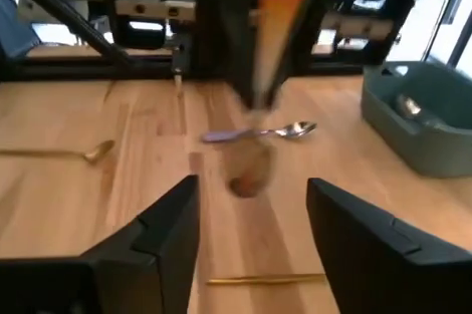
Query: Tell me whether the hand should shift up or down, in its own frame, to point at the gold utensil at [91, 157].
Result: down
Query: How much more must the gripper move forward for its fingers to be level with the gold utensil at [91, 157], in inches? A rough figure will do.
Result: 11 inches
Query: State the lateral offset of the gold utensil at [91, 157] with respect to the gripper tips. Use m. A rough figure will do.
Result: 0.19 metres left
